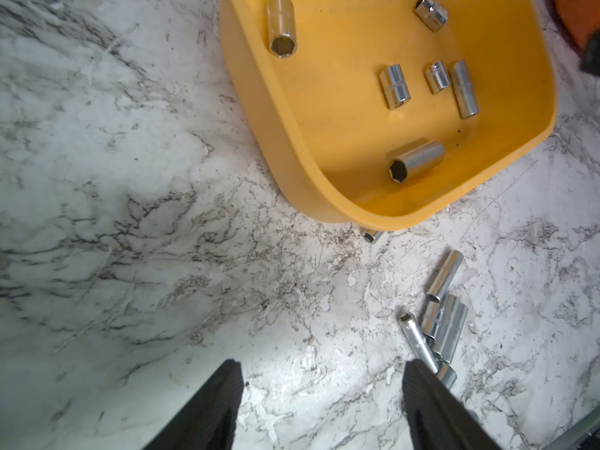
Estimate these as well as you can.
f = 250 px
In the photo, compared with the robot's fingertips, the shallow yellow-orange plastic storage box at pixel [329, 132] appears higher.
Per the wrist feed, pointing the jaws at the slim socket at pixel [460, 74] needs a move up.
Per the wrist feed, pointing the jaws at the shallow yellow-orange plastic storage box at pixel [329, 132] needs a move up.
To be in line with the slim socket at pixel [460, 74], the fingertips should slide 128 mm to the right.
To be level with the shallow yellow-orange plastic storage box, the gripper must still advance 119 mm.
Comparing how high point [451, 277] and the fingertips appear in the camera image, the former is higher.
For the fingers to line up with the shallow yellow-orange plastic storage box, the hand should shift 9 mm to the right.
